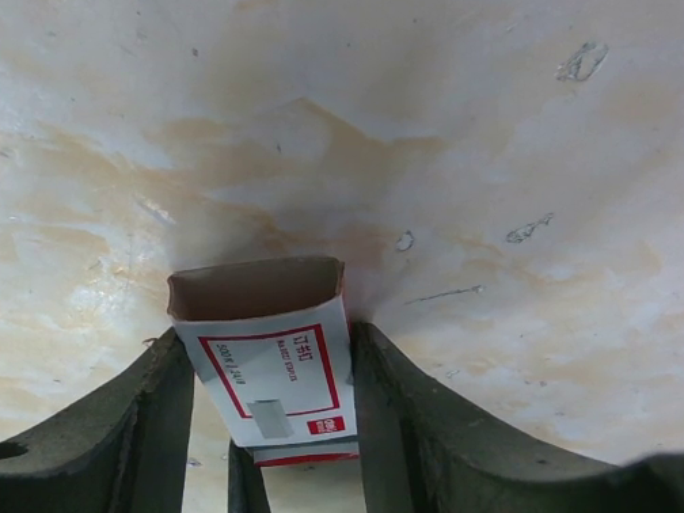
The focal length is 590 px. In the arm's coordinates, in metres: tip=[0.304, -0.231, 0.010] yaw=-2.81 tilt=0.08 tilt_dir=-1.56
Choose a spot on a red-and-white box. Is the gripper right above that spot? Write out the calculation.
Red-and-white box: pixel (255, 311)
Where the gripper would land: (271, 332)
Error right in the image ≈ -0.004 m
Error up in the image ≈ 0.017 m
Image right, in the arm's axes = (cos(yaw), sin(yaw)) = (cos(-2.81), sin(-2.81)) = (-0.946, -0.326)
Image up, in the arm's axes = (-sin(yaw), cos(yaw)) = (0.326, -0.946)
Move = error right * image right + error up * image up = -0.004 * (-0.946, -0.326) + 0.017 * (0.326, -0.946) = (0.009, -0.015) m
Target = tip + move = (0.304, -0.231) + (0.009, -0.015) = (0.313, -0.246) m
Distance to move = sqrt(0.009^2 + (-0.015)^2) = 0.017 m
Lined up (within 0.02 m)? 0.017 < 0.02, so yes
